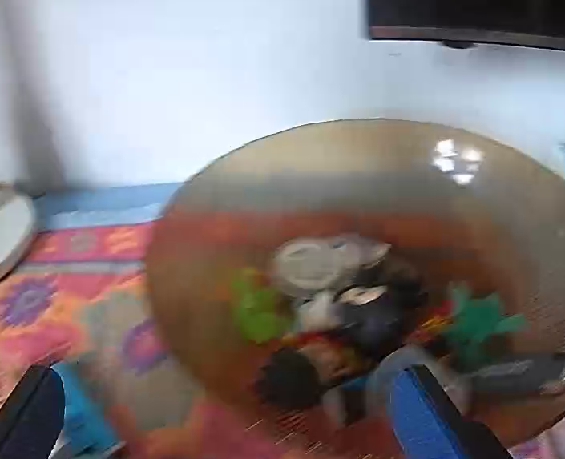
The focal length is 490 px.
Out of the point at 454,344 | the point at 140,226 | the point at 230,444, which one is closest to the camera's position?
the point at 230,444

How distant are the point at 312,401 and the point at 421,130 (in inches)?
8.76

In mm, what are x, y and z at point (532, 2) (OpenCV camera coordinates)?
(166, -146, 267)

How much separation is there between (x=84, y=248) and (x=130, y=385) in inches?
5.83

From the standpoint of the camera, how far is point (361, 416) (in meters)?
0.22

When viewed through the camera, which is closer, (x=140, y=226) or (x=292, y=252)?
(x=292, y=252)

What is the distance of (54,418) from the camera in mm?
92

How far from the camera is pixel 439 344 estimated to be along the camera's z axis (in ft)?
0.87

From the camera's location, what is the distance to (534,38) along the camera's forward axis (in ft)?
0.92

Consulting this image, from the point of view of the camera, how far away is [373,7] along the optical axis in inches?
10.95

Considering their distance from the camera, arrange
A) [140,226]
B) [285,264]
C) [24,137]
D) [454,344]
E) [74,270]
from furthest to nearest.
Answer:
1. [24,137]
2. [140,226]
3. [74,270]
4. [285,264]
5. [454,344]

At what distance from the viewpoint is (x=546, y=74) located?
395 mm

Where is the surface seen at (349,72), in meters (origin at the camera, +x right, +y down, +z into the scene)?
(0.059, -0.134, 0.407)

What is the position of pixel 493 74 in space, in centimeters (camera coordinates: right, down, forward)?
(19.2, -13.8, 40.0)

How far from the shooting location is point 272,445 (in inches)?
9.41

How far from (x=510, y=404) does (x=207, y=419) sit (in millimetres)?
158

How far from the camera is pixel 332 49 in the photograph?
396 millimetres

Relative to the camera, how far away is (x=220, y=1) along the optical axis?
37.1cm

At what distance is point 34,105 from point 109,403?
0.30 metres

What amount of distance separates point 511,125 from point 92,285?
0.39m

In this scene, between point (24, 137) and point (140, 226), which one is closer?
point (140, 226)

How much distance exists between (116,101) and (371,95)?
0.23 metres

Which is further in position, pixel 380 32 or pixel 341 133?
pixel 341 133
